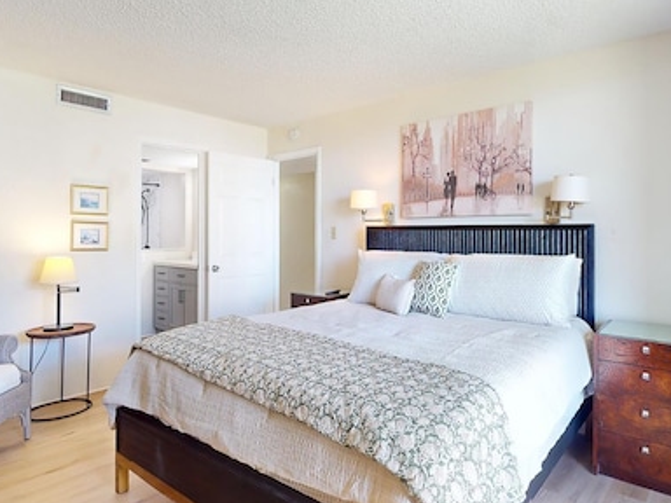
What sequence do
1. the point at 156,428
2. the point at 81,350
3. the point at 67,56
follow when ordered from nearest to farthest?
1. the point at 156,428
2. the point at 67,56
3. the point at 81,350

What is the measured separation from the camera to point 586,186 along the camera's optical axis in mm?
2568

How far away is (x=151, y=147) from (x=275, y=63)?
1.76 metres

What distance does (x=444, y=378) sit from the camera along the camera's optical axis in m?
1.44

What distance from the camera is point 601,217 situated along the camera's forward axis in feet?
8.51

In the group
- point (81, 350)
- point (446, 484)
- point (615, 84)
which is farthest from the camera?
point (81, 350)

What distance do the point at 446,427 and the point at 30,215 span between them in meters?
3.46

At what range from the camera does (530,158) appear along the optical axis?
2.88 metres

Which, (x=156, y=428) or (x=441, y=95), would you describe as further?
(x=441, y=95)

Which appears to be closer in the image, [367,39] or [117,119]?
[367,39]

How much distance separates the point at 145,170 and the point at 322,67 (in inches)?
151

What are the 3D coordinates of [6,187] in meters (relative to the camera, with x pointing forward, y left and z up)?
(3.31, 2.32, 0.45)

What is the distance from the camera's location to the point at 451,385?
138 cm

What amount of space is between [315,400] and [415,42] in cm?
222

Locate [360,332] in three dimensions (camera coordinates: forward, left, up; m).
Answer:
(2.21, -0.14, -0.41)

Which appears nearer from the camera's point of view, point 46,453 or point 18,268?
point 46,453

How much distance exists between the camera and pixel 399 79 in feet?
10.7

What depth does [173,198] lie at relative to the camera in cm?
618

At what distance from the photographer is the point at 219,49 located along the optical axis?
282cm

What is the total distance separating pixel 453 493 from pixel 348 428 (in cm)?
32

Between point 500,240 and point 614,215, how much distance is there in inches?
27.6

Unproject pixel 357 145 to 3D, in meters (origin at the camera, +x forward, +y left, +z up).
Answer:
(3.99, -0.22, 0.96)

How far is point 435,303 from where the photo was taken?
2633 millimetres
